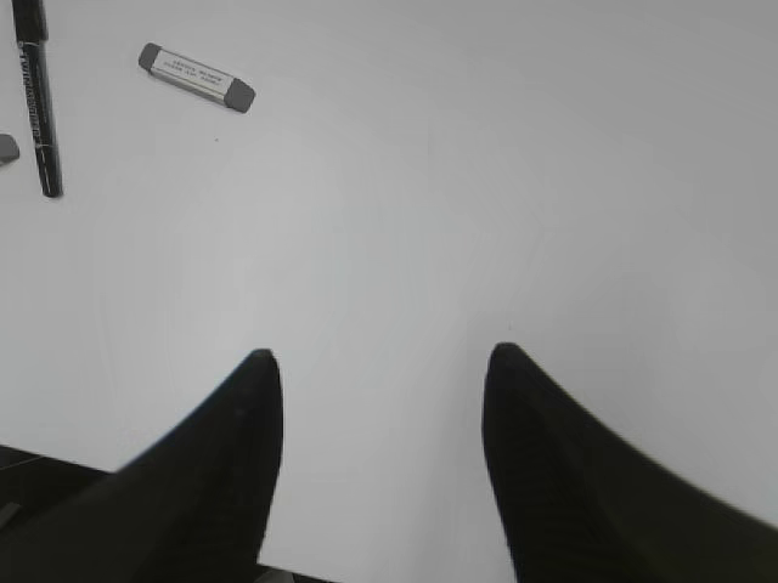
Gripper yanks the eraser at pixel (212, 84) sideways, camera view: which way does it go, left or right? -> Right
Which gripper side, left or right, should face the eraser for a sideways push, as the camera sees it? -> Left
